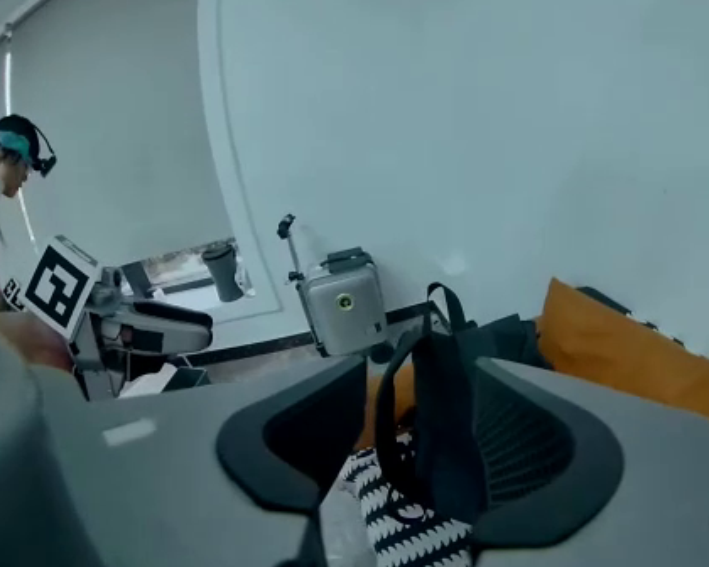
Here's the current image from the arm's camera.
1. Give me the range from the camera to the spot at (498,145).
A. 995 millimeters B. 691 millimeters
B.
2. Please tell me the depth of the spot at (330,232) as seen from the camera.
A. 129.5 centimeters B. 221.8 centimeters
A.
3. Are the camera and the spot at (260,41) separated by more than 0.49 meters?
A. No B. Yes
B.
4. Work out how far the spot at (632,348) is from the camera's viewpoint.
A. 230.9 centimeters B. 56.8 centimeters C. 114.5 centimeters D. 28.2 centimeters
D.
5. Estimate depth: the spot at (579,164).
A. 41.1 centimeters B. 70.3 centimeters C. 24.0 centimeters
A.
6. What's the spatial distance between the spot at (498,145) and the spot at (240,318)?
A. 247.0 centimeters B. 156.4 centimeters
B.
